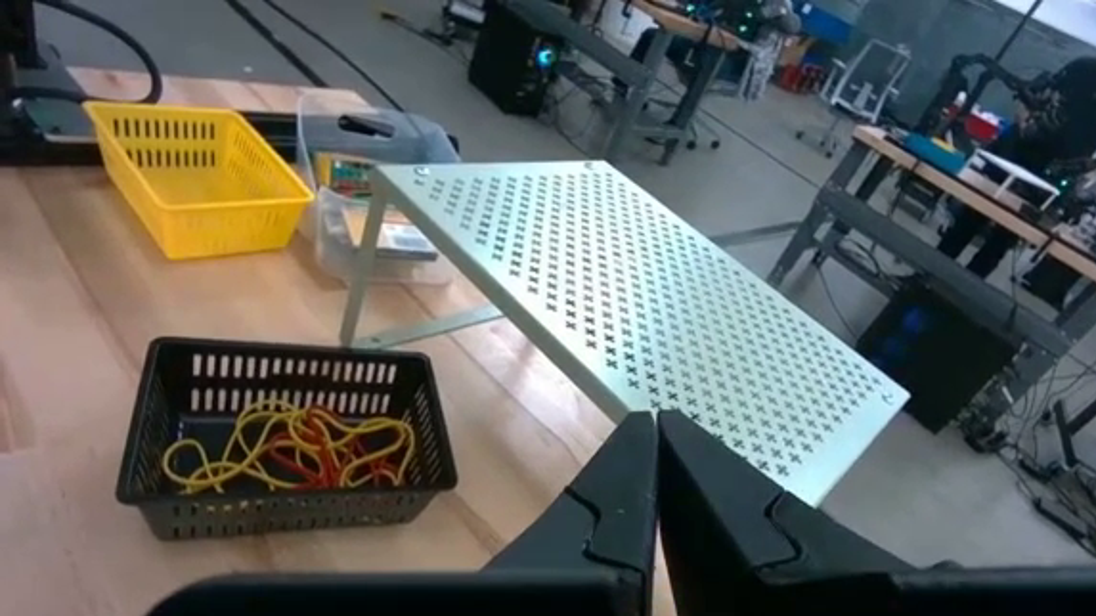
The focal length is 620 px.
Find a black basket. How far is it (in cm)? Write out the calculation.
Location: (205, 375)
Endpoints: (286, 347), (286, 528)
Apparent size = 528 - 347 = 181 px
Actual size ≈ 10.8 cm
Distance = focal length × actual size / apparent size = 620 × 10.8 / 181 = 37.0 cm
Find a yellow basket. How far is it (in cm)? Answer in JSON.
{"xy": [176, 178], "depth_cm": 54.0}
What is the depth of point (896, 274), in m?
3.355
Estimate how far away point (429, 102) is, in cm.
312.0
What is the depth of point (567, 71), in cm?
363.9
